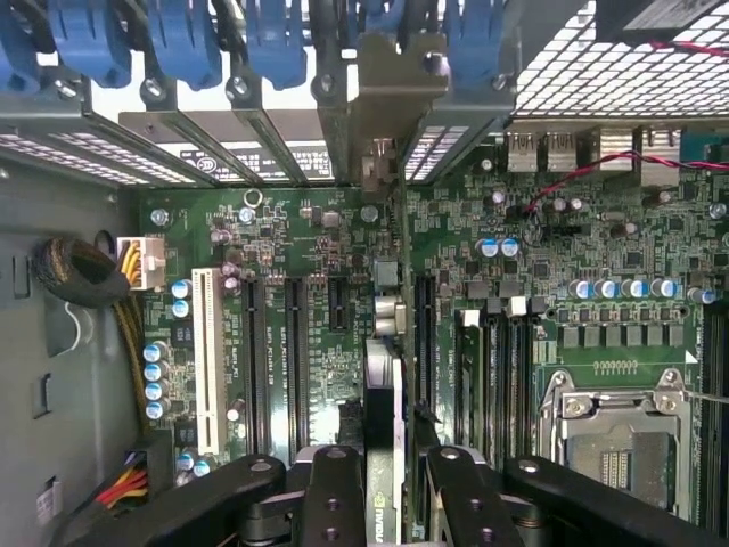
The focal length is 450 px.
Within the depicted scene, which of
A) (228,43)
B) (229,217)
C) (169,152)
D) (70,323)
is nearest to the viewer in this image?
(228,43)

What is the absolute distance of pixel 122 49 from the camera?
0.317ft

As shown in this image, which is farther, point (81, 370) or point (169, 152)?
point (81, 370)

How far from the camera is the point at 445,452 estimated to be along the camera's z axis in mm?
105

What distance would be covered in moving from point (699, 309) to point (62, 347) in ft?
0.939

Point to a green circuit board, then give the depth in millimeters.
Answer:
[309, 244], 216 millimeters

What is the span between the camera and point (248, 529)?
0.293 feet

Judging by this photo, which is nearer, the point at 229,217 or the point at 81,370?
the point at 81,370

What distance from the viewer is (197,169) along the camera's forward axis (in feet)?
0.576

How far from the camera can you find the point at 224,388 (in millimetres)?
214

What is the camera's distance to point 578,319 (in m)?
0.219

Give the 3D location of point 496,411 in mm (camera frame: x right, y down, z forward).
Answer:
(65, 65, 220)

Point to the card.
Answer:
(386,393)

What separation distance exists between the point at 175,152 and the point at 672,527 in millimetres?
161

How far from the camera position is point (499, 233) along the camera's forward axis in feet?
0.711

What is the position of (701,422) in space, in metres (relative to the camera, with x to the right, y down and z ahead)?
(0.169, 0.072, 0.222)

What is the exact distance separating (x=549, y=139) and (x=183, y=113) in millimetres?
155

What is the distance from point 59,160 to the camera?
5.83 inches

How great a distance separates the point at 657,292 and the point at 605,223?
0.136 ft
